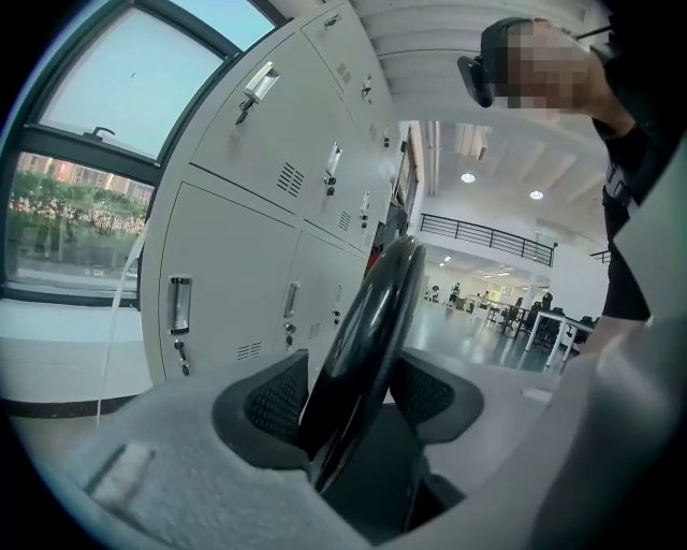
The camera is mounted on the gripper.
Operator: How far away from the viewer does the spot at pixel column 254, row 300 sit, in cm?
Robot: 34.2 centimetres.
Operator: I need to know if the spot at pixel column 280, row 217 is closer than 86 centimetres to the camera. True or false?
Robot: true
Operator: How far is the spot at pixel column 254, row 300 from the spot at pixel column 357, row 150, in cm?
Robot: My estimate is 61.3 centimetres.
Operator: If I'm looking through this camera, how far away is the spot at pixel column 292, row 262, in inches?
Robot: Roughly 16.6 inches.
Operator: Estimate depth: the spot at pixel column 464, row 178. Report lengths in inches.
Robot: Approximately 195.7 inches.
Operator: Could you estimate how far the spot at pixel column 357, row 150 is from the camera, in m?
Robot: The camera is 0.534 metres from the spot at pixel column 357, row 150.
